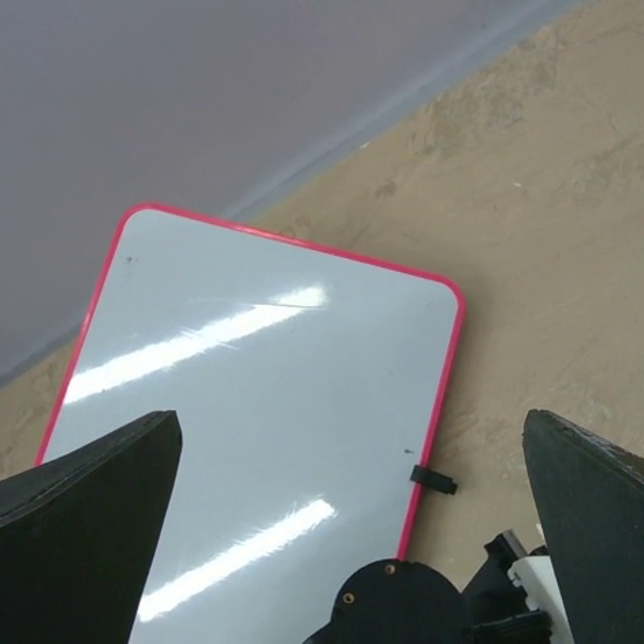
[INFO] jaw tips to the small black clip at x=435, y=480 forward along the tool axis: 141mm
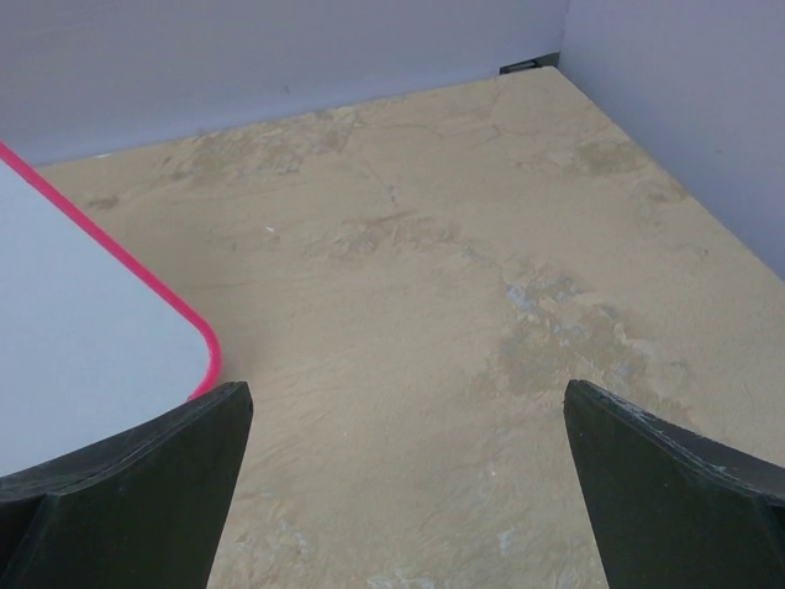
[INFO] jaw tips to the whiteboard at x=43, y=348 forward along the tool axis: 66mm
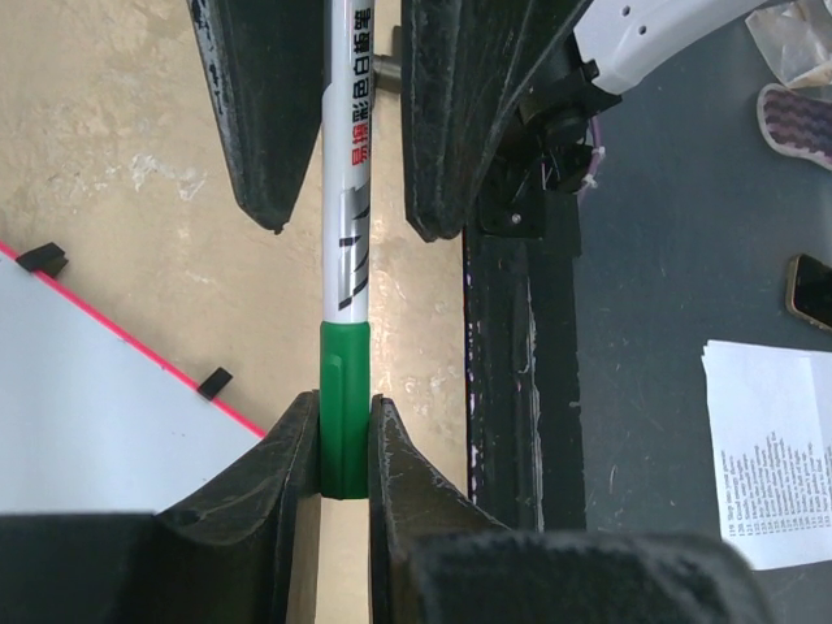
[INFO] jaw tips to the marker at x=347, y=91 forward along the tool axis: 30mm
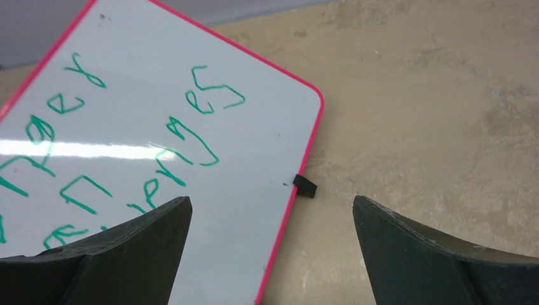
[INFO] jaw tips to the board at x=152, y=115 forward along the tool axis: 152mm
